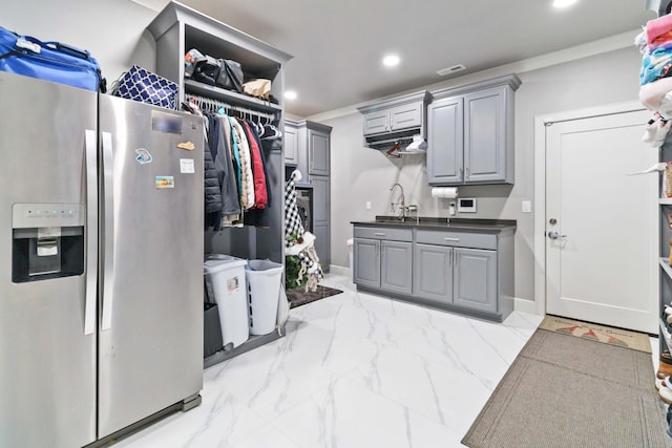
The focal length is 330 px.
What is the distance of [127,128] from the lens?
1.55 meters

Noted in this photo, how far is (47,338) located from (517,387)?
251cm

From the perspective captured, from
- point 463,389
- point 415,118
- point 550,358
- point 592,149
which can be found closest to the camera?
point 463,389

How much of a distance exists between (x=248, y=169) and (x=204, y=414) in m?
1.58

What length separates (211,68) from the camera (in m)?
2.37

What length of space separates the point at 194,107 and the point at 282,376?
1.87m

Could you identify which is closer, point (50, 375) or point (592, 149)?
point (50, 375)

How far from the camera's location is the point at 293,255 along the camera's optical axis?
116 inches

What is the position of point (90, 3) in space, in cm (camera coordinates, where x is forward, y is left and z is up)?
(219, 165, 148)

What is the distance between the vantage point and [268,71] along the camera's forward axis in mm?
2924

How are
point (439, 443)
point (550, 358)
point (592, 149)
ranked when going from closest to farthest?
point (439, 443)
point (550, 358)
point (592, 149)

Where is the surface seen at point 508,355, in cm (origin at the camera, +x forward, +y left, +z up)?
(252, -133, -101)

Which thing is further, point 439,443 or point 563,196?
point 563,196

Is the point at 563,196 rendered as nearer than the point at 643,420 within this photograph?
No

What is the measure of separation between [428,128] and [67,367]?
376cm

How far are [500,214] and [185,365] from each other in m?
3.38

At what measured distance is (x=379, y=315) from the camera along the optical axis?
11.1 feet

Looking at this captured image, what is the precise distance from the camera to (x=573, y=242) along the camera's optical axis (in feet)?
10.7

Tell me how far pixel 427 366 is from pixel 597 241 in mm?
2189

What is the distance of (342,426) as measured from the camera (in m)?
1.70

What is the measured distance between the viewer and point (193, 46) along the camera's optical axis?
8.30ft

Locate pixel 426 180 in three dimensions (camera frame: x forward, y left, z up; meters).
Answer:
(4.27, -1.19, 0.56)

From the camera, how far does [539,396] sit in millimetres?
1981
